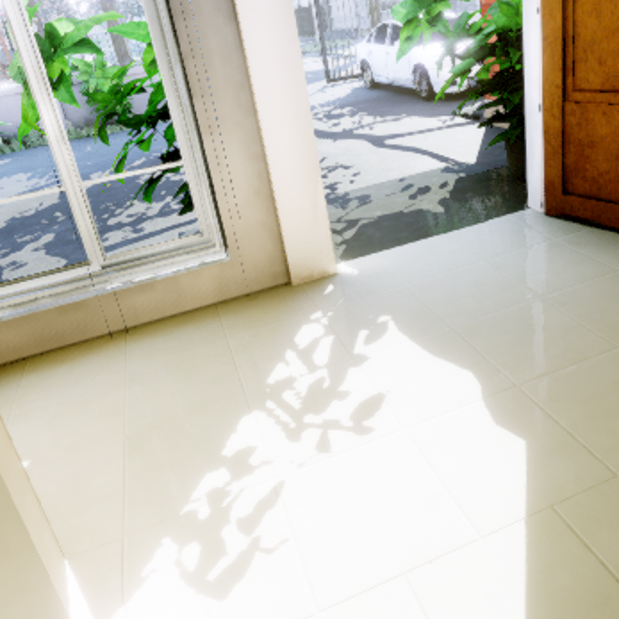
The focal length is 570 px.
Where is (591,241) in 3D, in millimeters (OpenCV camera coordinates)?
(1665, -404, 3224)

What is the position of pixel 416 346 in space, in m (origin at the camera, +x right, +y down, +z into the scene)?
(0.50, 0.16, 2.63)

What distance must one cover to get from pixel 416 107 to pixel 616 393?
8.47m

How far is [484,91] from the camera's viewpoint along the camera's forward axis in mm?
4086

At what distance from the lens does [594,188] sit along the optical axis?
3280 mm

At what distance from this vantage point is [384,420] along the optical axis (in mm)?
2244

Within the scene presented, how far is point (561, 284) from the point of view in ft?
9.41

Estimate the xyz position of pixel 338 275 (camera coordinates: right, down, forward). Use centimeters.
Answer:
(18, -22, 342)

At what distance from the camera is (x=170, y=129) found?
397 cm

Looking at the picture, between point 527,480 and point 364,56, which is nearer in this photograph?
point 527,480

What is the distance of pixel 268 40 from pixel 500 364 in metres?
1.93

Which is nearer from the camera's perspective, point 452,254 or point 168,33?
point 168,33

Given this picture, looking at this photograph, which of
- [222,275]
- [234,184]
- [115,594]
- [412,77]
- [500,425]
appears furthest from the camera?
[412,77]

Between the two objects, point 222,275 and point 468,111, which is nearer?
point 222,275

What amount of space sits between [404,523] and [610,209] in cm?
240

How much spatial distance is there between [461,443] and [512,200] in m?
2.50

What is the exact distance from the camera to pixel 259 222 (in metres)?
3.22

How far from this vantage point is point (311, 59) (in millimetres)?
22714

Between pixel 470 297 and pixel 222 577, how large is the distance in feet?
5.81

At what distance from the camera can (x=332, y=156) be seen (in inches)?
294

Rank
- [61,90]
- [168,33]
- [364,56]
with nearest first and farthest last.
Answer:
[168,33], [61,90], [364,56]

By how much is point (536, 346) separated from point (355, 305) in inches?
38.1

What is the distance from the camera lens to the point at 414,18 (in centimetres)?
429
